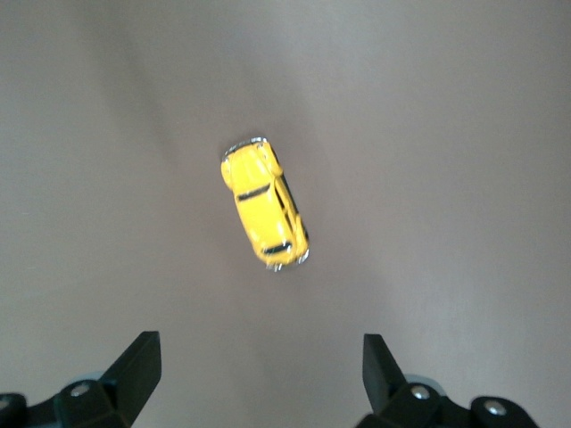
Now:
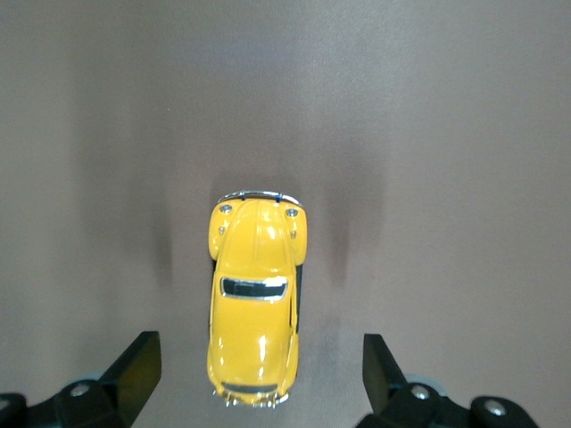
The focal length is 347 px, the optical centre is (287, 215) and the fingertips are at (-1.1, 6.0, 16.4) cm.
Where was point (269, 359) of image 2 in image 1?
[282, 229]
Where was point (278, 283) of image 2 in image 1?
[266, 184]
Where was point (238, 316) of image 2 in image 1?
[252, 209]
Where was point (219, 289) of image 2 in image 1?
[237, 201]
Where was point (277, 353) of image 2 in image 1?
[284, 224]
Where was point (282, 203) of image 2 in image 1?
[254, 144]
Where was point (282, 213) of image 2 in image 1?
[255, 149]
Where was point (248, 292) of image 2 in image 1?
[252, 195]
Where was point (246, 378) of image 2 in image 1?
[274, 242]
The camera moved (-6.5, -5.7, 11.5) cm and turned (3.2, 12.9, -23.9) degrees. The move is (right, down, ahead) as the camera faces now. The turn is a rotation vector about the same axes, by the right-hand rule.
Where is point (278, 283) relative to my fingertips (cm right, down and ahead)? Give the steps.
Match in image 1: (266, 184)
Lens distortion: small
Without the rotation = (266, 184) rotated by (-3.2, -12.9, 23.9) degrees = (199, 180)
Parallax in y = 180 - 283 = -103 px
Pixels from centre = 180 - 215 = -35 px
Depth = (focal length · move down - pixels from centre · move ahead) / parallax = (347 · (-5.7) - (-35) · 11.5) / (-103) = (-1977.9 - (-402.5)) / (-103) = -1575.4 / (-103) = 15.3 cm
Right of the camera = (x - centre x) · depth / focal length = (278 - 287) · 15.3 / 347 = -0.4 cm
Down from the camera = (y - centre y) · depth / focal length = (283 - 215) · 15.3 / 347 = 3.0 cm
Offset = (right, down, depth) - fingertips = (-0.4, 3.0, 15.3) - (-1.1, 6.0, 16.4) = (0.7, -3.0, -1.1) cm
Would the fingertips close on that exact spot? no
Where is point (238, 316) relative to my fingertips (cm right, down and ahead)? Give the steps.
Match in image 1: (252, 209)
Lens distortion: small
Without the rotation = (252, 209) rotated by (-3.2, -12.9, 23.9) degrees = (174, 197)
Parallax in y = 197 - 316 = -119 px
Pixels from centre = 197 - 215 = -18 px
Depth = (focal length · move down - pixels from centre · move ahead) / parallax = (347 · (-5.7) - (-18) · 11.5) / (-119) = (-1977.9 - (-207)) / (-119) = -1770.9 / (-119) = 14.9 cm
Right of the camera = (x - centre x) · depth / focal length = (238 - 287) · 14.9 / 347 = -2.1 cm
Down from the camera = (y - centre y) · depth / focal length = (316 - 215) · 14.9 / 347 = 4.3 cm
Offset = (right, down, depth) - fingertips = (-2.1, 4.3, 14.9) - (-1.1, 6.0, 16.4) = (-1.0, -1.7, -1.5) cm
Would the fingertips close on that exact spot? maybe
